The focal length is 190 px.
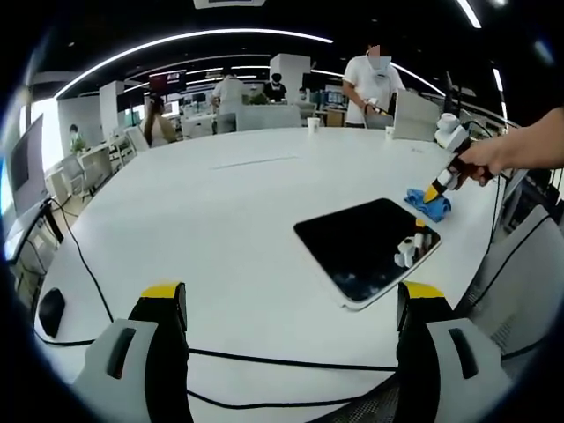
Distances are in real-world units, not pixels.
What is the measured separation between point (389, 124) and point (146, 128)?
8.134 ft

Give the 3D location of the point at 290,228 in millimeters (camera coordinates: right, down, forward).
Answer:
(2, 31, 305)

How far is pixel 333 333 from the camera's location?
0.517ft

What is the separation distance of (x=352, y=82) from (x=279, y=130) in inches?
36.98

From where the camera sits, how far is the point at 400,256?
0.771ft

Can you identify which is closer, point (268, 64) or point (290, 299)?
point (290, 299)

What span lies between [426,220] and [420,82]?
6.704 metres

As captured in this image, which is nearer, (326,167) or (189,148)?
(326,167)

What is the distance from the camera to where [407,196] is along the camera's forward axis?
380 millimetres

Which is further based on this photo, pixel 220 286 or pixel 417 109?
pixel 417 109

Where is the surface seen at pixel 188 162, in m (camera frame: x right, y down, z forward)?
(-0.398, -0.186, 0.643)

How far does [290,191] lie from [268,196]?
51 millimetres

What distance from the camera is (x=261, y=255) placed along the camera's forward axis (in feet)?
0.836

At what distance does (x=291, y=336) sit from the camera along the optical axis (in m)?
0.157

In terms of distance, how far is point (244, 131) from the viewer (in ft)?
3.711

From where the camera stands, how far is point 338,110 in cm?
399.3

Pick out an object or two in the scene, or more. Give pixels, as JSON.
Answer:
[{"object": "mirror", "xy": [366, 247]}]

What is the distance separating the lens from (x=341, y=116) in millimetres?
3997
